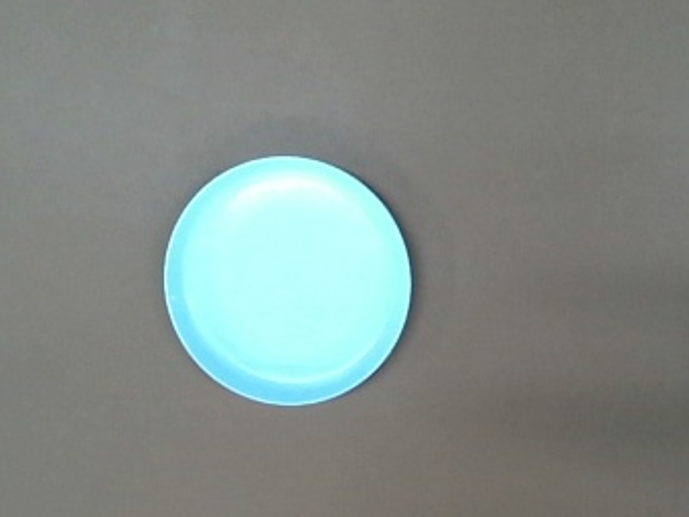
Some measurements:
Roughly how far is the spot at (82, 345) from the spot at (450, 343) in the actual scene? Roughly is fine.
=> About 292 mm.
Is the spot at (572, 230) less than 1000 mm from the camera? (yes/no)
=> Yes.
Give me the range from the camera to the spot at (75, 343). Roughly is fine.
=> About 629 mm.
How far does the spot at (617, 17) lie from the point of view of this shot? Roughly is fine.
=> About 563 mm.
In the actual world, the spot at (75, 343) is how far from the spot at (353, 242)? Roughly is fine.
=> About 238 mm.
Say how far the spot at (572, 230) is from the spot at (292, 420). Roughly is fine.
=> About 259 mm.
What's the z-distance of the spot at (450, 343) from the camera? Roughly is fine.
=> About 594 mm.
